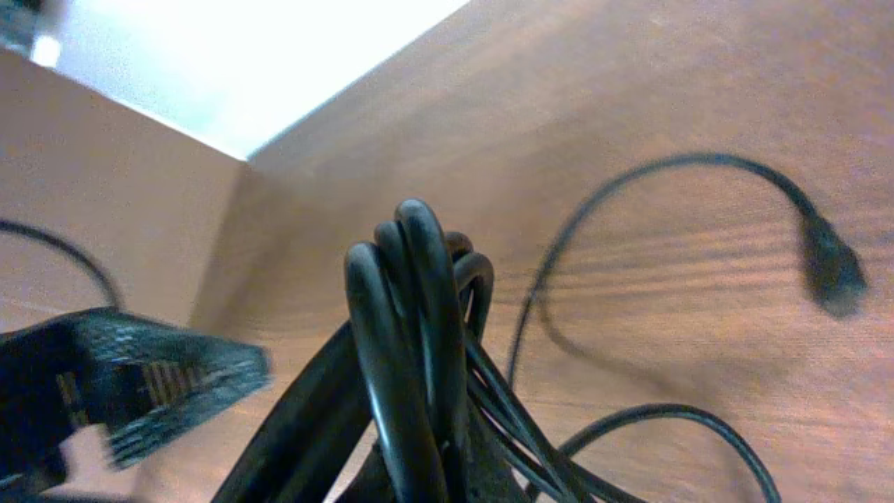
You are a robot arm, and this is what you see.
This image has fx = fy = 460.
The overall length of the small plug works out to 0.052 m.
